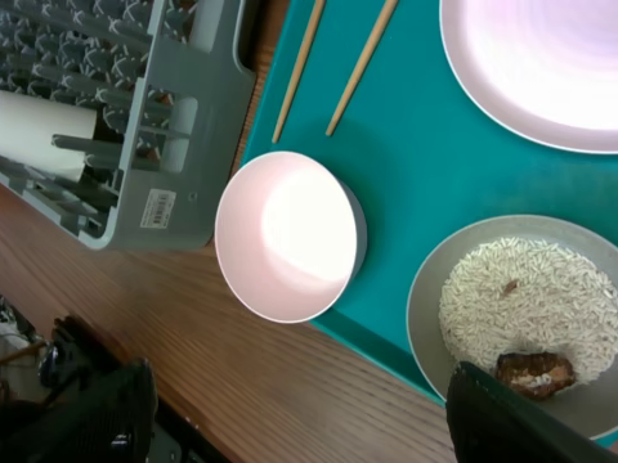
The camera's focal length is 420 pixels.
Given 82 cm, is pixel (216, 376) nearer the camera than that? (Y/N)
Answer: Y.
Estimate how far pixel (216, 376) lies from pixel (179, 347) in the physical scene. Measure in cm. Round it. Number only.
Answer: 5
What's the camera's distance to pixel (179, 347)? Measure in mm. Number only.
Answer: 417
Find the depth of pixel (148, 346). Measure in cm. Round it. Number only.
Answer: 44
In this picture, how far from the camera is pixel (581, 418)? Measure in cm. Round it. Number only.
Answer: 22
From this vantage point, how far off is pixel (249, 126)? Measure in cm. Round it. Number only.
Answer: 37
